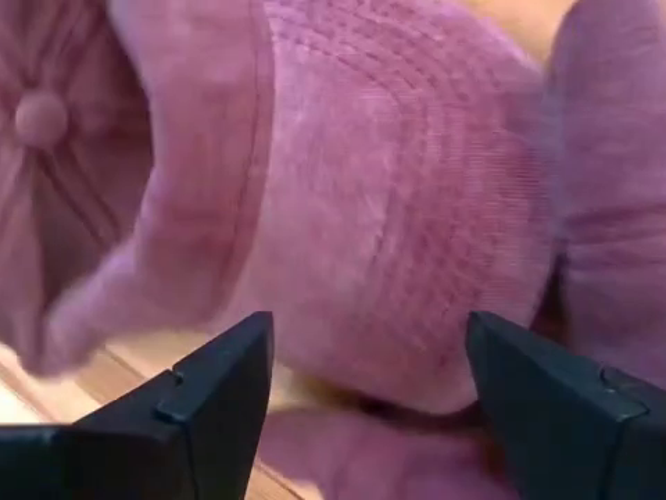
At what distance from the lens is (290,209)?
0.147 metres

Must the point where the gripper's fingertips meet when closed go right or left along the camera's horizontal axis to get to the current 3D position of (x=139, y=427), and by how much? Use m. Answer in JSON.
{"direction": "left", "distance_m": 0.036}

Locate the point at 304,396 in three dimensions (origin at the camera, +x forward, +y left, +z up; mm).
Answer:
(186, 12, -61)

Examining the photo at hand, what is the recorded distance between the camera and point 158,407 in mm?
61

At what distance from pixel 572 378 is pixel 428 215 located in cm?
7.1

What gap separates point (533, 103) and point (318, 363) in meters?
0.108

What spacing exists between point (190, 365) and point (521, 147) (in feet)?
0.344

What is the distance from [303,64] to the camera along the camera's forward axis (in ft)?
0.448

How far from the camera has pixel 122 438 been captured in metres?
0.043

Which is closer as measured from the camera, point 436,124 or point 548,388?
point 548,388

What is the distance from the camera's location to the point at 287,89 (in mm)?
139

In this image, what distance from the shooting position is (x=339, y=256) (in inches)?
5.70

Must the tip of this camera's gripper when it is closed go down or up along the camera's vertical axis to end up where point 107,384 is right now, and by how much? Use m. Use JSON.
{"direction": "down", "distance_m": 0.054}

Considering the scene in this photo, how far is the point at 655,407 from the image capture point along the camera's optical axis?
0.062m

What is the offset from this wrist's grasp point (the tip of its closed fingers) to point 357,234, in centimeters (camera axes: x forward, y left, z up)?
(3.2, 0.4, 2.4)

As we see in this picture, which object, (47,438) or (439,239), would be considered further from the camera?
(439,239)

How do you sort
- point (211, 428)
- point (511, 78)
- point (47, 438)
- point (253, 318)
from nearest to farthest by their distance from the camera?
point (47, 438) < point (211, 428) < point (253, 318) < point (511, 78)

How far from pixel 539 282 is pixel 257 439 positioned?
0.092 m

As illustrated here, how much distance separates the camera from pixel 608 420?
0.197ft

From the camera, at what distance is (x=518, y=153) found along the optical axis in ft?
0.417

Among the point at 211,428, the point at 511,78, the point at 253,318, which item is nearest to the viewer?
the point at 211,428

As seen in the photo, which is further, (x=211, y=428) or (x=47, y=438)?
(x=211, y=428)

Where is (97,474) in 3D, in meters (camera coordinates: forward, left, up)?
(0.039, 0.020, -0.019)

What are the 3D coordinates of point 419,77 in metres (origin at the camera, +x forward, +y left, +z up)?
(0.128, -0.025, 0.049)

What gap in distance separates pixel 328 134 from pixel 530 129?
58mm

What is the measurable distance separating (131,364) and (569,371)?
0.220 m

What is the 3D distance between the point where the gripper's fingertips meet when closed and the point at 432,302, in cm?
3.8
